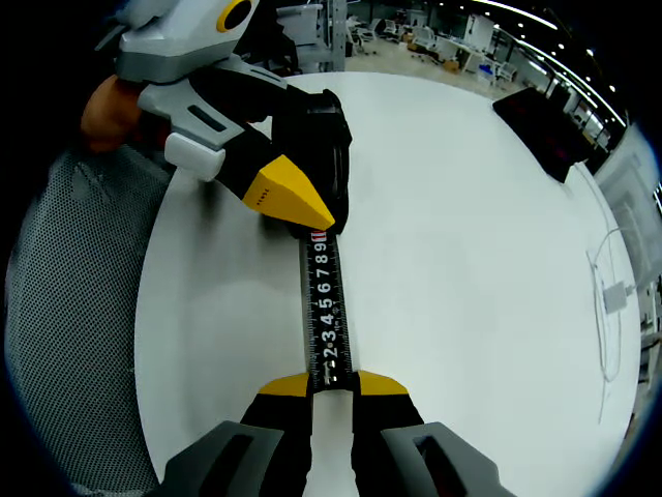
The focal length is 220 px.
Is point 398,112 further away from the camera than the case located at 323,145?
yes
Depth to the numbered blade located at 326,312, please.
5 in
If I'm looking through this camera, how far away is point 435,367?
5 in
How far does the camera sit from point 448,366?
5 in
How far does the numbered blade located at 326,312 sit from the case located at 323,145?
4 in
